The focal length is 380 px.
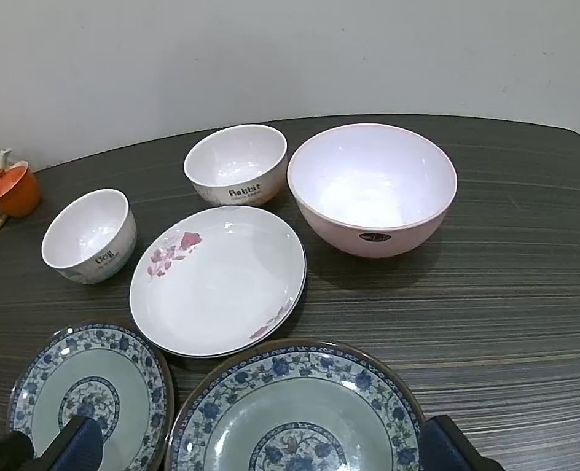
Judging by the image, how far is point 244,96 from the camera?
524 mm

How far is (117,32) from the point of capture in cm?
43.5

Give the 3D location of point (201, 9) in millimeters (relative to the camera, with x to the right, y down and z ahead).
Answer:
(-106, -302, 422)

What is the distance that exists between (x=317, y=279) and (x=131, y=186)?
1.013 ft

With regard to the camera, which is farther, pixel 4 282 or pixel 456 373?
pixel 4 282

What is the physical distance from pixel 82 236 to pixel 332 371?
32.6 centimetres

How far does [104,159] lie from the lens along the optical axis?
56.9 centimetres

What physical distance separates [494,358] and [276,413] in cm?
18.9

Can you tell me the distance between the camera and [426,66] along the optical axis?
1.527 feet

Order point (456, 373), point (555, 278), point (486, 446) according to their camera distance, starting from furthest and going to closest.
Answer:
point (555, 278) > point (456, 373) > point (486, 446)

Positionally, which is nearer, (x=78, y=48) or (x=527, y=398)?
(x=527, y=398)

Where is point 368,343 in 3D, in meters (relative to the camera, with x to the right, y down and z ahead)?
(0.067, 0.088, 0.300)

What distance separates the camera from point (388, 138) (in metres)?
0.358

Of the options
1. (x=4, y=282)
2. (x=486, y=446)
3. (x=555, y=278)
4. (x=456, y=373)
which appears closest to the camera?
(x=486, y=446)

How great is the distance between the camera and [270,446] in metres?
0.246

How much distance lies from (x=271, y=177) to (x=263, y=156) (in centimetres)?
7.4

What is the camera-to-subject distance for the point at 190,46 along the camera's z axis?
18.21 inches

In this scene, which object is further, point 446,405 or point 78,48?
point 78,48

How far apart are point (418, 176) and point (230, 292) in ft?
0.688

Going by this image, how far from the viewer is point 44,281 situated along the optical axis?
0.405 m

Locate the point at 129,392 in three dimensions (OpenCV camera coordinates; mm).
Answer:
(-139, 133, 286)

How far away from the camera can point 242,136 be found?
43.7cm

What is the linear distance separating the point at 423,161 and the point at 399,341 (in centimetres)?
16.6
